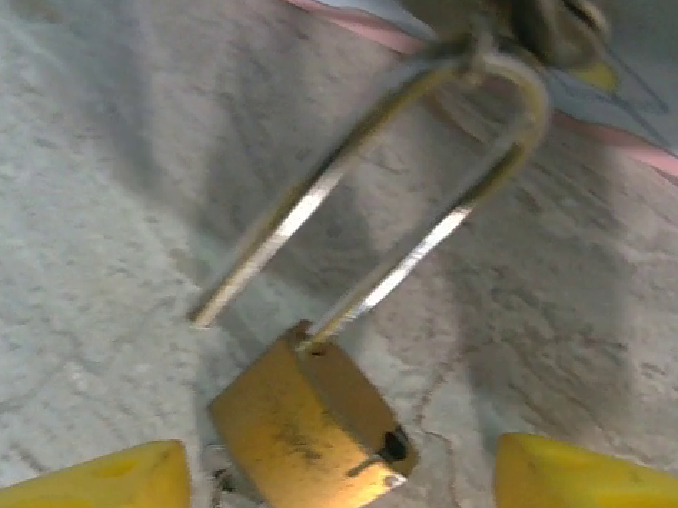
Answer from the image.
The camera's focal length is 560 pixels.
> For this photo, is the spot at pixel (186, 354) or the small brass padlock at pixel (305, 432) closer to the camera?
The small brass padlock at pixel (305, 432).
> Is the spot at pixel (389, 39) more distant from the camera than 60 millimeters?
Yep.
> What's the depth of the spot at pixel (422, 102) in this frame?
Approximately 100 millimeters.
> does the camera sit more than 50 millimeters from the spot at pixel (219, 173)
Yep.
> Estimate the distance from the camera to the spot at pixel (416, 269).
Approximately 100 millimeters.
> Give me the range from the camera to the spot at pixel (253, 90).
Approximately 109 millimeters.
